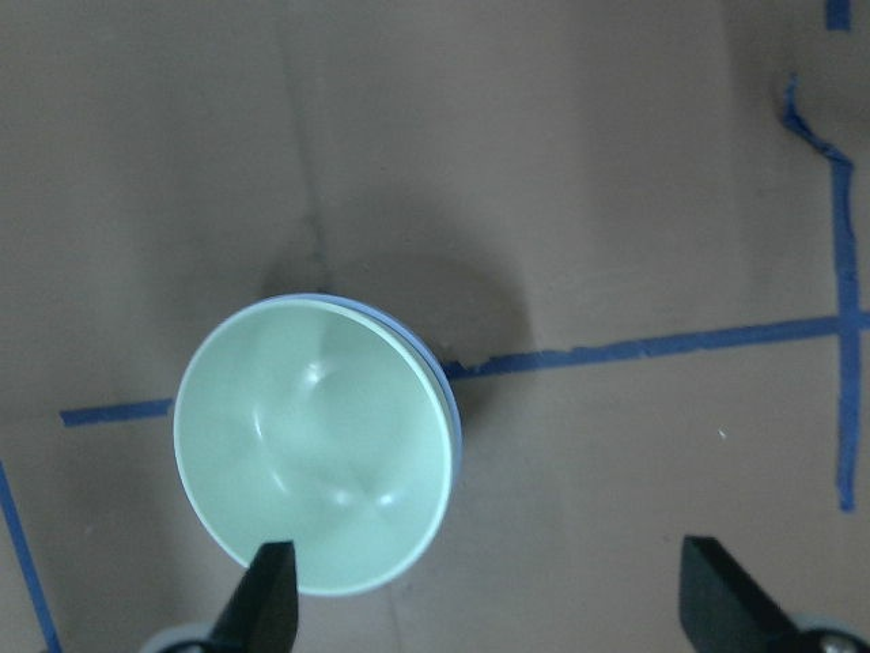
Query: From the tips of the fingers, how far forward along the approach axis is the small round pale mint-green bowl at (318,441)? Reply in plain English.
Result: For the fingertips to be even with the small round pale mint-green bowl at (318,441), the arm must advance 0.180 metres.
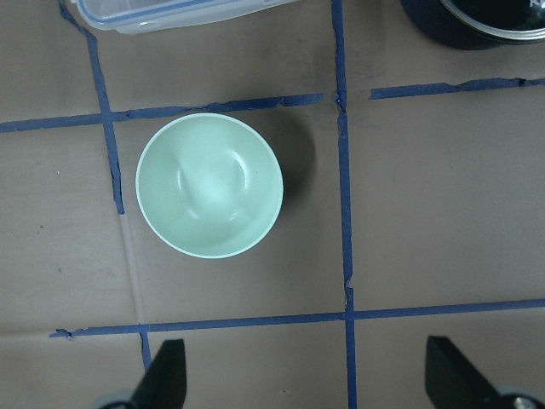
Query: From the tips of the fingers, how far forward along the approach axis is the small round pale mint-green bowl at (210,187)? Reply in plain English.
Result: For the fingertips to be even with the small round pale mint-green bowl at (210,187), the arm must advance 0.254 metres.
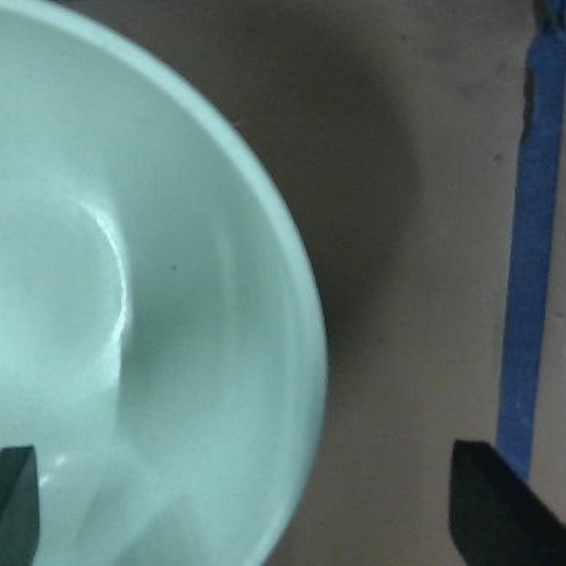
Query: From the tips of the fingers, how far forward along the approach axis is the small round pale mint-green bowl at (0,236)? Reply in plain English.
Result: For the fingertips to be even with the small round pale mint-green bowl at (0,236), the arm must advance 0.005 metres.
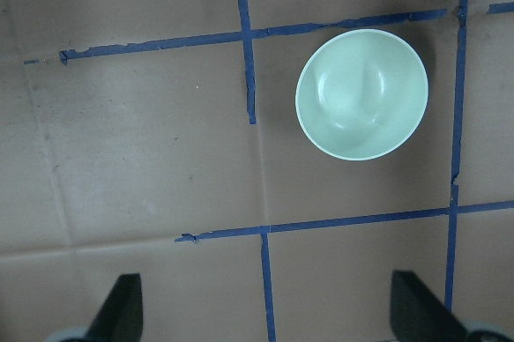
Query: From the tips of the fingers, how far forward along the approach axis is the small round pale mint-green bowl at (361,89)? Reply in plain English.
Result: For the fingertips to be even with the small round pale mint-green bowl at (361,89), the arm must advance 0.307 metres.
